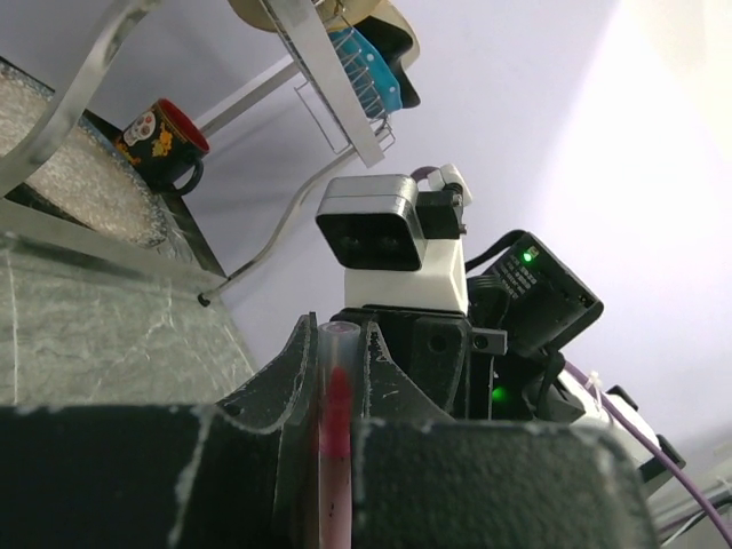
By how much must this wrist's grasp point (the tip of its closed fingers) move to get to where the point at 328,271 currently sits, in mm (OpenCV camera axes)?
(-58, -28, 662)

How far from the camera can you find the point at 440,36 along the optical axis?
799mm

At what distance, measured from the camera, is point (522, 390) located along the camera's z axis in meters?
0.287

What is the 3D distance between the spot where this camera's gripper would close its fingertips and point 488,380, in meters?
0.083

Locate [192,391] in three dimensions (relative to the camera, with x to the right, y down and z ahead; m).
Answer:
(-0.219, 0.146, 0.569)

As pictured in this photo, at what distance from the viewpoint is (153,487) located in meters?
0.030

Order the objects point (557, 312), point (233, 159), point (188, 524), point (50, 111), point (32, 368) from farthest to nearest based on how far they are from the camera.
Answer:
1. point (233, 159)
2. point (32, 368)
3. point (50, 111)
4. point (557, 312)
5. point (188, 524)

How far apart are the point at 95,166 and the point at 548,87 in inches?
28.39

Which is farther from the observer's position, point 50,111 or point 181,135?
point 181,135

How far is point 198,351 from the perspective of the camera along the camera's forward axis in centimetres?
63.1

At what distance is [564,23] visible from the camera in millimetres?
771

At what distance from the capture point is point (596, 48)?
762 millimetres

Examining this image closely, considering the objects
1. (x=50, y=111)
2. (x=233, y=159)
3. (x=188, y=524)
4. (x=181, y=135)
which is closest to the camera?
(x=188, y=524)

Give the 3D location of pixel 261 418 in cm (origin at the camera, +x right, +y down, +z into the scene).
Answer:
(-1.6, 2.2, 7.1)

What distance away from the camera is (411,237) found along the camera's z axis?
0.606ft

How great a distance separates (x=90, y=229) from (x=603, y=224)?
0.742 metres

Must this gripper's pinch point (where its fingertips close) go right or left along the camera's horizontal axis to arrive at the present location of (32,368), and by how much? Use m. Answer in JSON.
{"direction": "left", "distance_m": 0.282}

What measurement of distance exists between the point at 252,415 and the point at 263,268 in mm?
781

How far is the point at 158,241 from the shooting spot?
1.869 ft

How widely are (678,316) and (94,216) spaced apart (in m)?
0.858

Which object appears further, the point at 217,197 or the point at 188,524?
the point at 217,197

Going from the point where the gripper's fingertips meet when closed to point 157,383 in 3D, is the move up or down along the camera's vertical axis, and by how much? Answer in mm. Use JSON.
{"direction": "down", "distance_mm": 105}

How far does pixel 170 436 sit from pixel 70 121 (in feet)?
1.289

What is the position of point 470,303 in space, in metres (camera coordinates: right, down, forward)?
(0.060, 0.015, 0.253)

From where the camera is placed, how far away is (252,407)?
7.6cm

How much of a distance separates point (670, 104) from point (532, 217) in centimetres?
29.4

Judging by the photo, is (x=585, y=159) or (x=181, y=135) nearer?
(x=181, y=135)
